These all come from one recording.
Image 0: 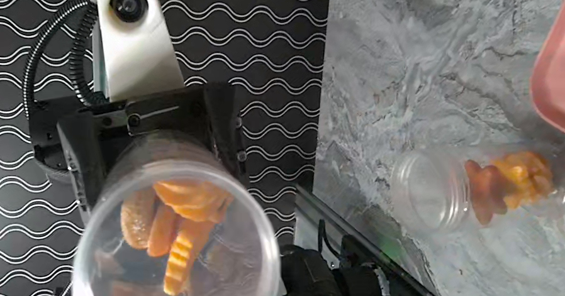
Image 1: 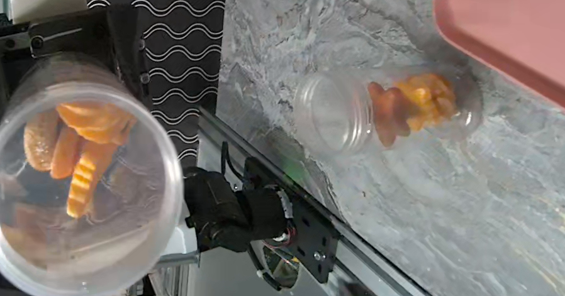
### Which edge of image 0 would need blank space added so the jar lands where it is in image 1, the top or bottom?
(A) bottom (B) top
A

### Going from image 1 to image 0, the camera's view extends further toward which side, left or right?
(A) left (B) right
A

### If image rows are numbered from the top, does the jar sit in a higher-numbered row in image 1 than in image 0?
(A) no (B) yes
A

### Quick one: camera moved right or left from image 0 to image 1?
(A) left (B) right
B

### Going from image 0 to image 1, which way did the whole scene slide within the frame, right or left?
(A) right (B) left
B

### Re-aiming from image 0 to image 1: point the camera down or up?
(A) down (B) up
A

